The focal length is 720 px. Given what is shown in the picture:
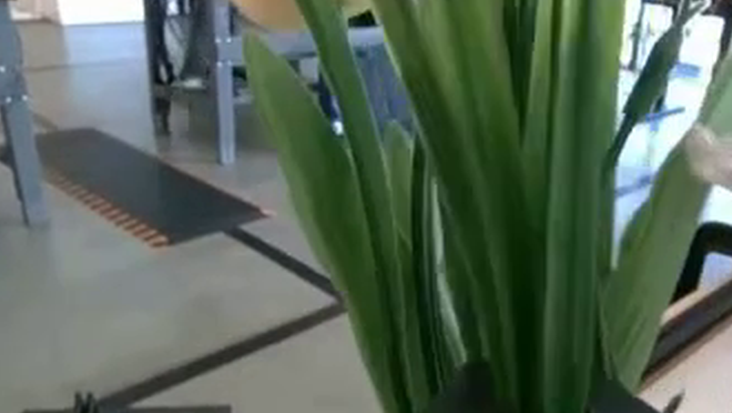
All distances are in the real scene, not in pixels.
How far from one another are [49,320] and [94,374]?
33.3cm

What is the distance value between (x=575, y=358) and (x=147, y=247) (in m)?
2.67

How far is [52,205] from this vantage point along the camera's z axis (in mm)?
2951

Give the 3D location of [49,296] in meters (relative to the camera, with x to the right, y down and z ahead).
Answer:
(-0.949, 0.279, 2.300)

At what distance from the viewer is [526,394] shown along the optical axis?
0.09m

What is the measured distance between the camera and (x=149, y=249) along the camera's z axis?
8.669 feet

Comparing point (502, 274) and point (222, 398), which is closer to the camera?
point (502, 274)

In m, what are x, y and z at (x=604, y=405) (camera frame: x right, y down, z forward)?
(0.029, 0.024, 0.083)

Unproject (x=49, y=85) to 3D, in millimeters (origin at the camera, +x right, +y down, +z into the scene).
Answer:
(-1820, -691, 4530)

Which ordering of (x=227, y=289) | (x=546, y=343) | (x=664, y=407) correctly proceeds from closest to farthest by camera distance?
(x=546, y=343)
(x=664, y=407)
(x=227, y=289)

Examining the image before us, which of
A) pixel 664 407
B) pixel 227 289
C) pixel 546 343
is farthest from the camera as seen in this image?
pixel 227 289

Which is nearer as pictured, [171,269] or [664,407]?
[664,407]

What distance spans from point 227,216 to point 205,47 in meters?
0.94

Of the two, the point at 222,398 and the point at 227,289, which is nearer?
the point at 222,398

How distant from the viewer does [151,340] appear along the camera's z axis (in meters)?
2.09

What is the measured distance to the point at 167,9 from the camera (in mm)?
3739

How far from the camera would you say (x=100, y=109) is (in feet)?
13.60

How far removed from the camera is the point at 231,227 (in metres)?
2.84

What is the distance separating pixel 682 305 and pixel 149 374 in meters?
1.62

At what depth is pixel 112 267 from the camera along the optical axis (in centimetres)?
250.3

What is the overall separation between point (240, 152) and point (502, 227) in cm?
366.7

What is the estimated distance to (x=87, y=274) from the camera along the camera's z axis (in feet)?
8.02

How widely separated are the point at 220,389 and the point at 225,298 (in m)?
0.50
